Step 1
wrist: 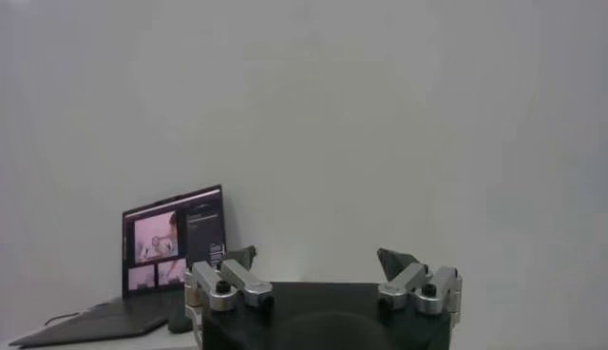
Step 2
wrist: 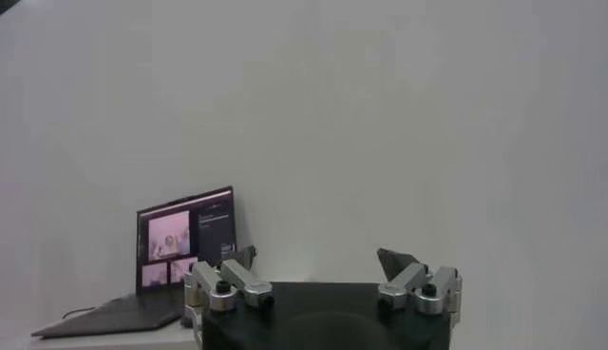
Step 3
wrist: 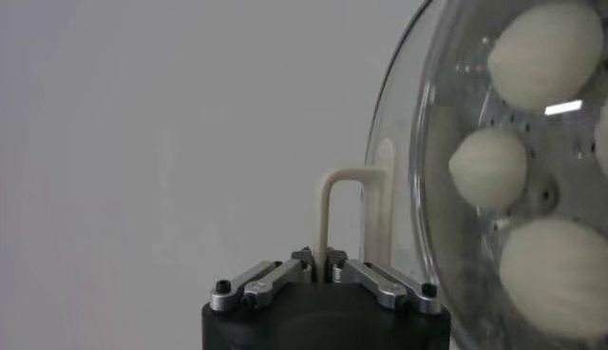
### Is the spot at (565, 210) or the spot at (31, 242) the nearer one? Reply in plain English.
The spot at (565, 210) is the nearer one.

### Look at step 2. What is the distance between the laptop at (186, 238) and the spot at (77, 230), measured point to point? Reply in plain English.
The distance is about 56.0 cm.

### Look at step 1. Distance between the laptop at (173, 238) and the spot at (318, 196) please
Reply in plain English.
44.4 cm or so.

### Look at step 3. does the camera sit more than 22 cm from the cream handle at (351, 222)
yes

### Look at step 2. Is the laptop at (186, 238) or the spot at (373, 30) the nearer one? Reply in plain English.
The spot at (373, 30) is closest.

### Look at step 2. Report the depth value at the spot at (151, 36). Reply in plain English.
That's 109.6 cm.

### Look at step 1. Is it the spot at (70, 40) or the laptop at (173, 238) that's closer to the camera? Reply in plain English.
The laptop at (173, 238) is closest.

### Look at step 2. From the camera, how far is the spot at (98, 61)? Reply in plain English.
Approximately 119.0 cm.

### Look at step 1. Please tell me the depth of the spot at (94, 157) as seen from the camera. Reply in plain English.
Estimated at 107.4 cm.

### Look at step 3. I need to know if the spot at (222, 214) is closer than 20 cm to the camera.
no

